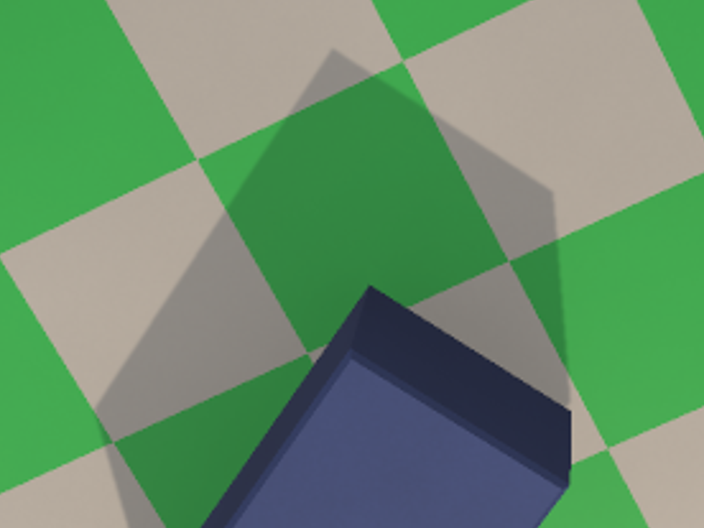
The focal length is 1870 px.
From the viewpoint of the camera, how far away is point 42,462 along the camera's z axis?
277 mm

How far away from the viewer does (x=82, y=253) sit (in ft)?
0.870

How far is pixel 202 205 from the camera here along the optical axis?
0.261 meters

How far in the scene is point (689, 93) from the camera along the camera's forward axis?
0.247 metres
